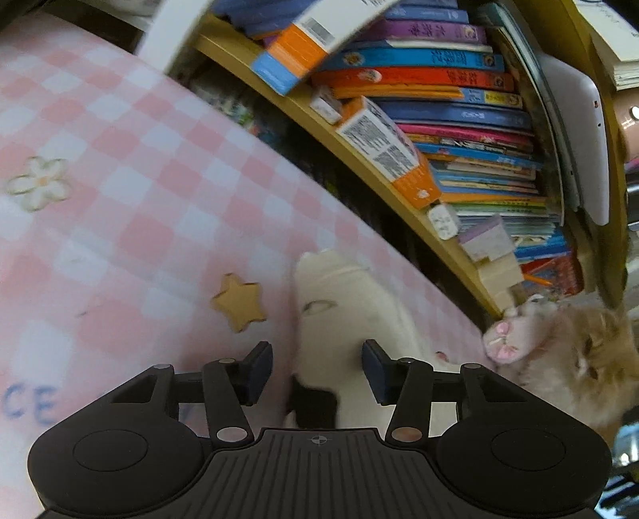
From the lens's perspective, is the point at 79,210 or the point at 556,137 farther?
the point at 556,137

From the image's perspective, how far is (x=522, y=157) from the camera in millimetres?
297

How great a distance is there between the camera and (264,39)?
22.6 centimetres

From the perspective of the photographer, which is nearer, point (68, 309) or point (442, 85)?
point (68, 309)

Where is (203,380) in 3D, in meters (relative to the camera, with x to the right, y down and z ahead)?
(-0.038, 0.034, 0.088)

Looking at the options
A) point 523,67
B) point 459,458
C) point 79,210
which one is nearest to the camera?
point 459,458

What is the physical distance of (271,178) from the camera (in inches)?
8.96

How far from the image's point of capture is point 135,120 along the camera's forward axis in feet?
0.492

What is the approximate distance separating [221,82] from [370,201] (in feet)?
0.702

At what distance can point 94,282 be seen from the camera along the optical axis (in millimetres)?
106

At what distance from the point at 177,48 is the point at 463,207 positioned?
1.314ft

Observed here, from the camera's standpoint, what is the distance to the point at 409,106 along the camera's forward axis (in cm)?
28.2

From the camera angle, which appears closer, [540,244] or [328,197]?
[328,197]

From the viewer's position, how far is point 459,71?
238mm

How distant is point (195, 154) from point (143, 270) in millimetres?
95

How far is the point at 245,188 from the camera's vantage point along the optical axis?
20.1 centimetres

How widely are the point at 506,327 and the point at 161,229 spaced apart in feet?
1.681

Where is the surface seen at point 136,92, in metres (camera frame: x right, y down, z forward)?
(-0.135, -0.133, 0.156)

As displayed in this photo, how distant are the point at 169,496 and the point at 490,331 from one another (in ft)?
1.737

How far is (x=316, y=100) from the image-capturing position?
23.9cm

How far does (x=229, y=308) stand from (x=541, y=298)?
565 millimetres

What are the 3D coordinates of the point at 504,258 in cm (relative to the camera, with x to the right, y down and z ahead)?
(30.4, -2.8, 42.8)

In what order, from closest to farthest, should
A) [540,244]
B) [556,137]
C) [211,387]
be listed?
[211,387]
[556,137]
[540,244]
